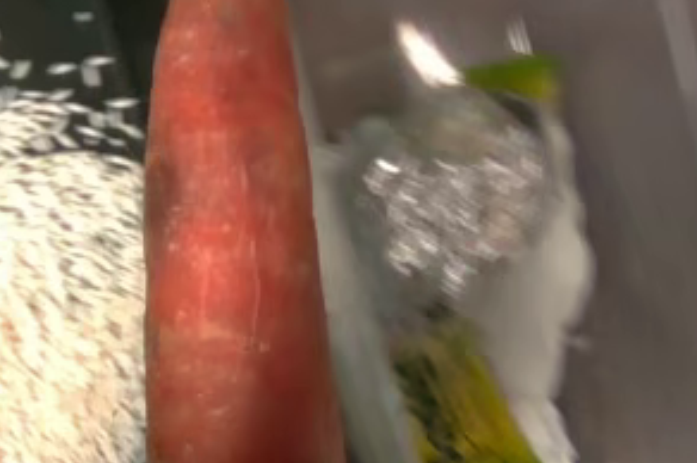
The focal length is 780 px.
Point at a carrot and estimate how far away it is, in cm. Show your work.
Pixel: (244, 423)
Endpoints: (146, 323), (324, 308)
Size in pixels = sqrt((324 - 146)^2 + (323 - 308)^2) = 179 px
True size: about 2.1 cm
Depth = focal length * true size / size in pixels = 780 * 2.1 / 179 = 9.2 cm
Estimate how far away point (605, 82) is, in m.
0.281
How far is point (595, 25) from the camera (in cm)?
27.9
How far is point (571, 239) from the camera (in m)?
0.262
